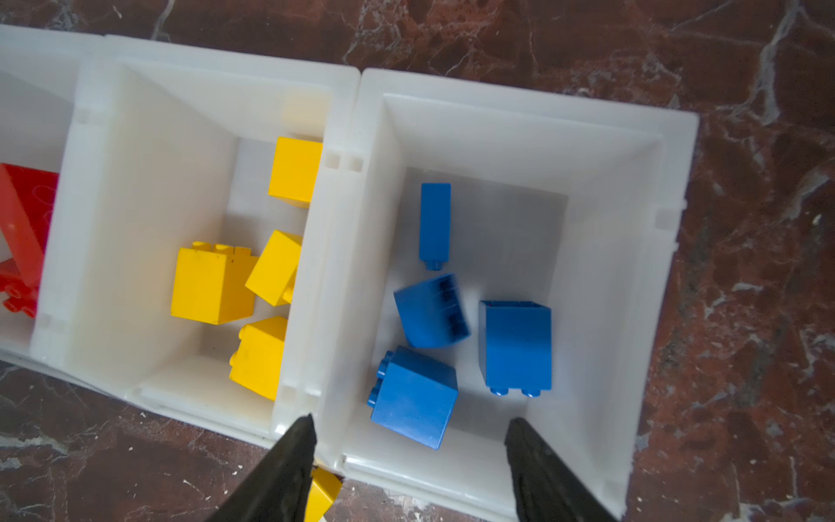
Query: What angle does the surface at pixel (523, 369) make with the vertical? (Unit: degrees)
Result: 89 deg
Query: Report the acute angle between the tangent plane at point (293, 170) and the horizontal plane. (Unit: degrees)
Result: 0 deg
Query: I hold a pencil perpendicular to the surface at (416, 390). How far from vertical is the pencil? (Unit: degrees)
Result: 1 deg
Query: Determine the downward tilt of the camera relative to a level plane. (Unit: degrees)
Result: 84 deg
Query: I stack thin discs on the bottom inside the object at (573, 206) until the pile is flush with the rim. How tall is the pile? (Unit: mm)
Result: 77 millimeters
